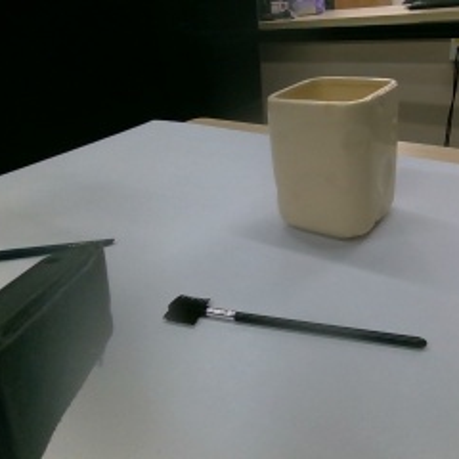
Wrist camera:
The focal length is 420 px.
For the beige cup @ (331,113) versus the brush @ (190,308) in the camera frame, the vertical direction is up.
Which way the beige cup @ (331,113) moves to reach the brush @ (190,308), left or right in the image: left.
